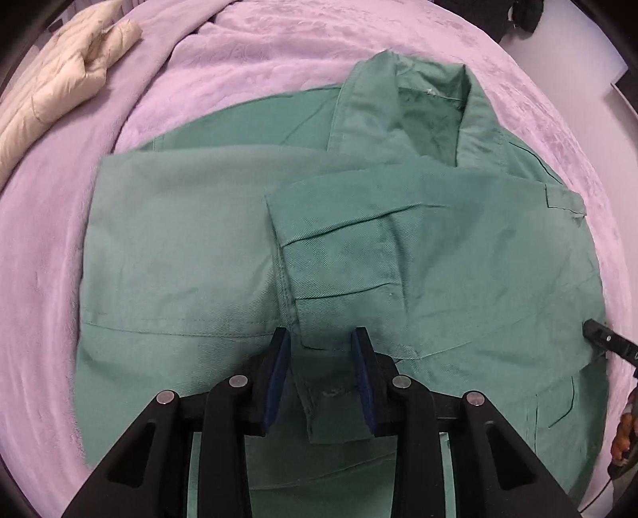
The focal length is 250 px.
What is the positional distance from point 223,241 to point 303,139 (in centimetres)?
7.9

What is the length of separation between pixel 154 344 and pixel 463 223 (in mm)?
181

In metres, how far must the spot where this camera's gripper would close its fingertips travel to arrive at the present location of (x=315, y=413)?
0.043

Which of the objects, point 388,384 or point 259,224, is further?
point 259,224

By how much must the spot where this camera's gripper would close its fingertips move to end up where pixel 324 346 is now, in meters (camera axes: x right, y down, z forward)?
(0.002, 0.000, -0.022)

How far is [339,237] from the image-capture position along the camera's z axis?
0.107m

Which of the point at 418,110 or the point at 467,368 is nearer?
the point at 467,368

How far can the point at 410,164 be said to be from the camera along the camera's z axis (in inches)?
4.79

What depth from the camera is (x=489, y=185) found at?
0.446 feet

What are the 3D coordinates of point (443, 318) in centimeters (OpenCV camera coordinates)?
(6.6, 2.6, 12.0)

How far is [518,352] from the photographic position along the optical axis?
11.5 cm

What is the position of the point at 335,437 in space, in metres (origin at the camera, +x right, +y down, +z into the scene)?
(0.007, 0.082, 0.101)

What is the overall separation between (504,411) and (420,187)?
5.97 inches

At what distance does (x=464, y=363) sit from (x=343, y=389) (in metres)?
0.070

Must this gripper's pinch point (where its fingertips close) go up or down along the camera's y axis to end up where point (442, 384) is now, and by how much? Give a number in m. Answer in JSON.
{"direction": "down", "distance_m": 0.026}

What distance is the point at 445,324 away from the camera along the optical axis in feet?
0.390

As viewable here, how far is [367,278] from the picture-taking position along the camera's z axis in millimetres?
110

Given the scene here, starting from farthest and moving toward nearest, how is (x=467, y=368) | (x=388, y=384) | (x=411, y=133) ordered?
(x=411, y=133), (x=467, y=368), (x=388, y=384)

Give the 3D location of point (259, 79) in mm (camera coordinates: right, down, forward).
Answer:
(-51, -156, 150)

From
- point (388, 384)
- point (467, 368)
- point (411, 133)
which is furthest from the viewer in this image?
point (411, 133)

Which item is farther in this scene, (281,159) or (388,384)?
(281,159)

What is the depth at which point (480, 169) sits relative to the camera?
16.2 cm

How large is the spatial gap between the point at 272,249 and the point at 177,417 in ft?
0.276

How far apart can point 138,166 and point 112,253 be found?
0.189ft

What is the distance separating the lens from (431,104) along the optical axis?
157 millimetres

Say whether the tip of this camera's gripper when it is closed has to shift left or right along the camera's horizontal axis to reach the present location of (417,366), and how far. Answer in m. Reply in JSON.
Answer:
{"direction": "right", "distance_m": 0.050}

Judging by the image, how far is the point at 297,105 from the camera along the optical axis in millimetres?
138
